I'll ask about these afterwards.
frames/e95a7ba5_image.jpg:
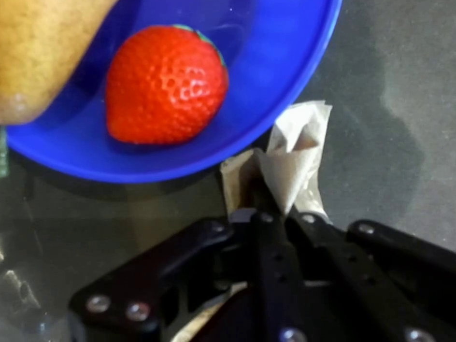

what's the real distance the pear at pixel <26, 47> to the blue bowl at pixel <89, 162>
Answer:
4.4 cm.
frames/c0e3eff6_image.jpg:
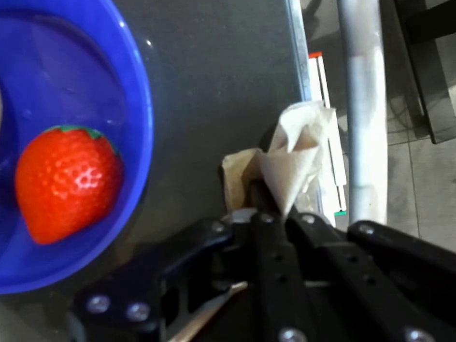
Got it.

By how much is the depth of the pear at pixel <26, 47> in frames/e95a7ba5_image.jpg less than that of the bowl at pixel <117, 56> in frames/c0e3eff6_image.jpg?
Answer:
5.0 cm.
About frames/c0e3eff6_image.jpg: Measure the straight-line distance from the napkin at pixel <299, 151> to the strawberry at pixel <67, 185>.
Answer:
9.0 cm.
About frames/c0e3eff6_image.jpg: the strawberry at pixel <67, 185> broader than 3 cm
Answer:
Yes.
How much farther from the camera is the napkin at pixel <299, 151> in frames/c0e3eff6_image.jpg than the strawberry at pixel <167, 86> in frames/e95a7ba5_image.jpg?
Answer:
2.3 cm.
